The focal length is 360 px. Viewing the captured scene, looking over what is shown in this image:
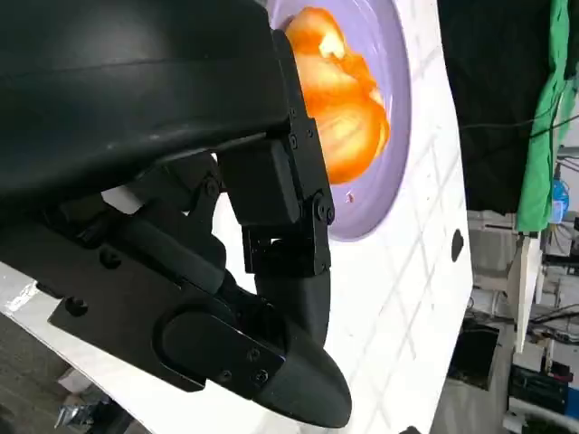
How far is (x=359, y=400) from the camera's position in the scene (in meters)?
0.391

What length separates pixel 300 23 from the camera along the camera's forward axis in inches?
8.18

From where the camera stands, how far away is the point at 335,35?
21.7 cm

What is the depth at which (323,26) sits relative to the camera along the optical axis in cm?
21.1

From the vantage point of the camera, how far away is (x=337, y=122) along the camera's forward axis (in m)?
0.211
